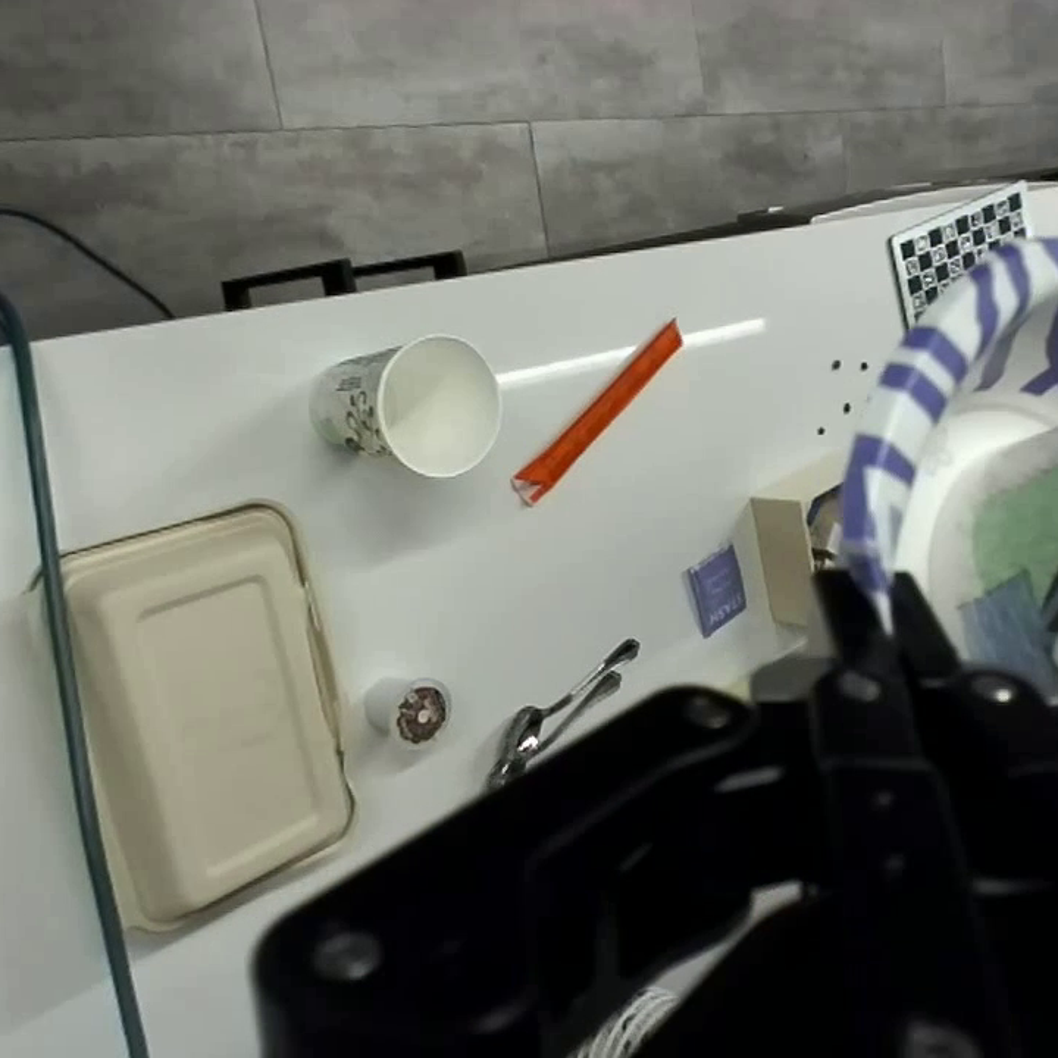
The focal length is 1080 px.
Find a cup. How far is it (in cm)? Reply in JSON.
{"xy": [403, 401], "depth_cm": 65.8}
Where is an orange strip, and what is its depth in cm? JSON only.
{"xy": [541, 475], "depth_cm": 86.1}
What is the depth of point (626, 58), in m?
2.036
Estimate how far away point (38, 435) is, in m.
0.574
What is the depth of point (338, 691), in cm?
69.2
